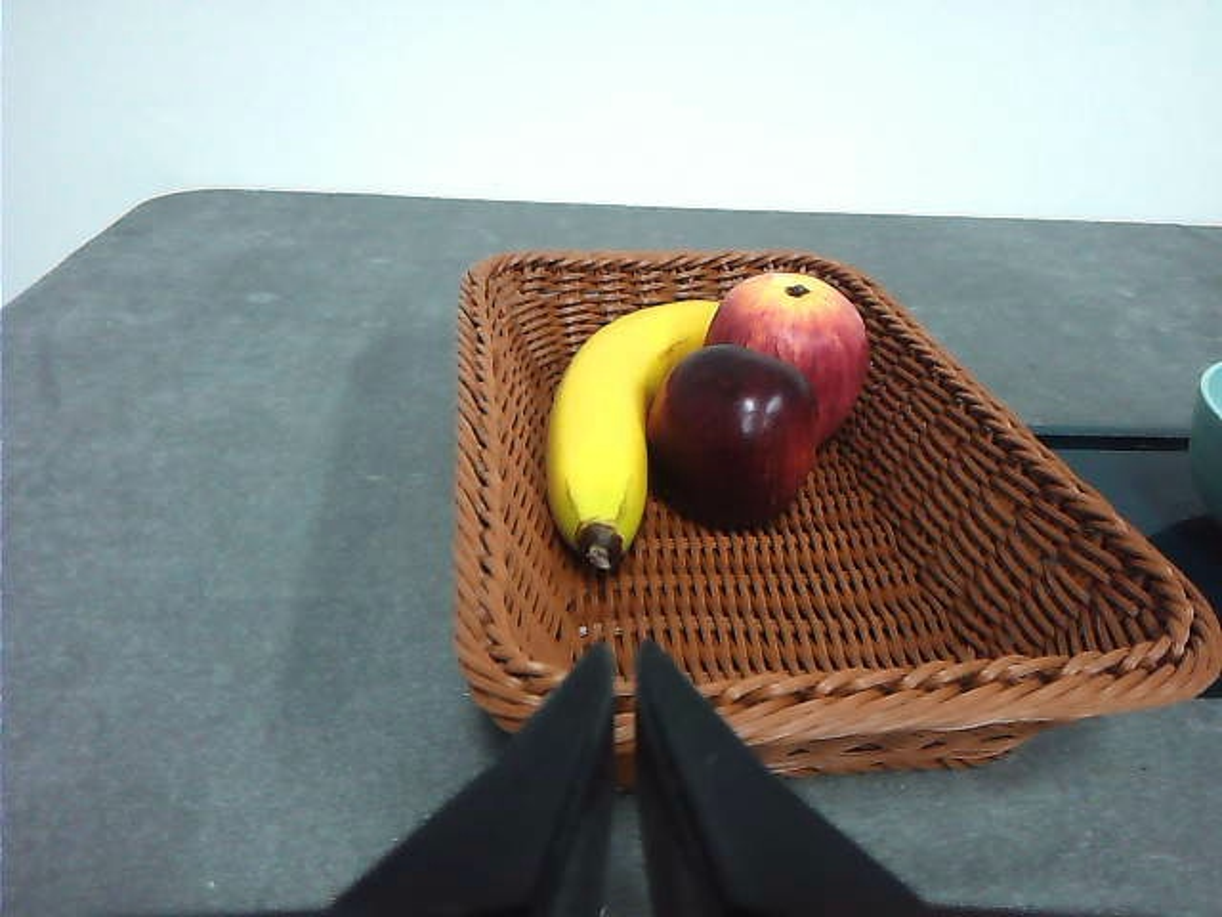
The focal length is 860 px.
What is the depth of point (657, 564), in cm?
31.6
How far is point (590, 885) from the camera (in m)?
0.098
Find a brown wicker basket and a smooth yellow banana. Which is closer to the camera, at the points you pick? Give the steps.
Brown wicker basket: at (948, 600), depth ~ 30.2 cm
Smooth yellow banana: at (617, 371), depth ~ 35.1 cm
Compare the depths: 30.2 < 35.1
Closer to the camera: brown wicker basket
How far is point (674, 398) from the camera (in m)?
0.322
